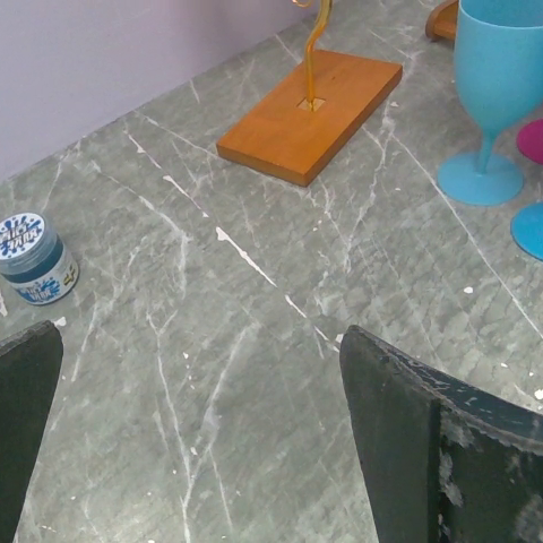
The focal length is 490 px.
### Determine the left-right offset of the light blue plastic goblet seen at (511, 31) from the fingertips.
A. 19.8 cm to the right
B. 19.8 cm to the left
A

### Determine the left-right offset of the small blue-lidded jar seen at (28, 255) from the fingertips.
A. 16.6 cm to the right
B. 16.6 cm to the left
B

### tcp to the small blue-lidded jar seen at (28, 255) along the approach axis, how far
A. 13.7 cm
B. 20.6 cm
B

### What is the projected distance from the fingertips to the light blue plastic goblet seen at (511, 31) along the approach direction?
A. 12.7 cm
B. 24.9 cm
B

